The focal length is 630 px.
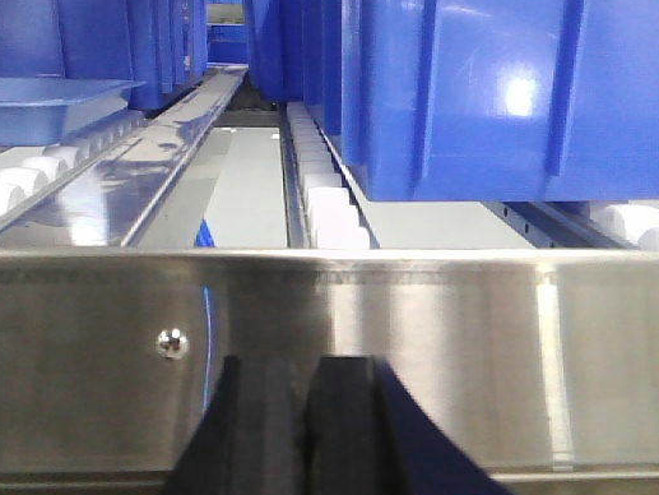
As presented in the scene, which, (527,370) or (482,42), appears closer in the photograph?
(527,370)

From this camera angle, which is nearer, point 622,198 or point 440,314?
point 440,314

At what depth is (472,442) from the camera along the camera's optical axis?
0.200 m

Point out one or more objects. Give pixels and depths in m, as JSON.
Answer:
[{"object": "large dark blue bin", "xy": [518, 59], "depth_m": 0.282}]

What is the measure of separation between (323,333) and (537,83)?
170 mm

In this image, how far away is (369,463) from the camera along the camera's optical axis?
0.087m

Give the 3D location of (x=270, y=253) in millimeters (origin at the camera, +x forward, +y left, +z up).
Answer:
(183, 17, -2)

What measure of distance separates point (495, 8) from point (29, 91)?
391mm

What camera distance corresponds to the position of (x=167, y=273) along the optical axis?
18.1cm

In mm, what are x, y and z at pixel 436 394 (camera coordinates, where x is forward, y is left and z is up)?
(196, -33, -45)

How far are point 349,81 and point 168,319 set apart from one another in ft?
0.567

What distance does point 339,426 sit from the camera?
93 mm

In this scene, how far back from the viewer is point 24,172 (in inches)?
13.83

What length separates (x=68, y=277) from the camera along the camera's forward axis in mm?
179

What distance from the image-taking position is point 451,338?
194 millimetres

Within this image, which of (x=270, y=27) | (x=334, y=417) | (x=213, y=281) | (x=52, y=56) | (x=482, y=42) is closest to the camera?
(x=334, y=417)

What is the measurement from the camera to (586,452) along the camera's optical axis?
0.662 feet

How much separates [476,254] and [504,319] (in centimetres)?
2.2
